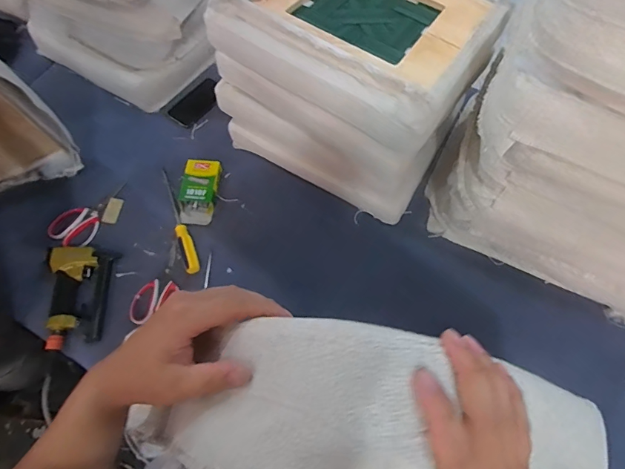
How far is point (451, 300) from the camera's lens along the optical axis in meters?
0.93

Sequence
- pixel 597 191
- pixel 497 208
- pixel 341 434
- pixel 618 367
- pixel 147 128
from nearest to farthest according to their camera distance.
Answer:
pixel 341 434
pixel 597 191
pixel 497 208
pixel 618 367
pixel 147 128

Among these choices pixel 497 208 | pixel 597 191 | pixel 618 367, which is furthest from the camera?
pixel 618 367

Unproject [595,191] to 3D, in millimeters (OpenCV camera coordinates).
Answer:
(397, -61, 583)

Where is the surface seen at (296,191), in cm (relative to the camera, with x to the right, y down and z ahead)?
(-3.9, -10.1, 99.1)

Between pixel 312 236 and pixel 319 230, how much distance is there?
0.02m

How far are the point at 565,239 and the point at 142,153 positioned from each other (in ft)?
3.14

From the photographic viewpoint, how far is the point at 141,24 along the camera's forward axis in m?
1.02

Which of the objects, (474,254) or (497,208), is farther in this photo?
(474,254)

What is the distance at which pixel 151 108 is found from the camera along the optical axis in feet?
3.68

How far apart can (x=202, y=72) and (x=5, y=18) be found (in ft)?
2.39

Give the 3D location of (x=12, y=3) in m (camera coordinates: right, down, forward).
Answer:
(-0.924, -0.711, 1.283)

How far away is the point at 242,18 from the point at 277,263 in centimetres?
49.0

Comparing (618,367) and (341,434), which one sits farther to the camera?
(618,367)

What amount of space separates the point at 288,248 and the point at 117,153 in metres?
0.52

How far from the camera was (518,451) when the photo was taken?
285 millimetres

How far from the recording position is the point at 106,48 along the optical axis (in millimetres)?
1108

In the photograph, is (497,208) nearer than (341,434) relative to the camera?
No

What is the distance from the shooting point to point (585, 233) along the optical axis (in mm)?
667

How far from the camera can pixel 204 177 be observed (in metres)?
0.99

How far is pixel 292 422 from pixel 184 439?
0.476ft

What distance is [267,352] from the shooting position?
31.5 cm

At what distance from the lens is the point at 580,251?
2.333 ft
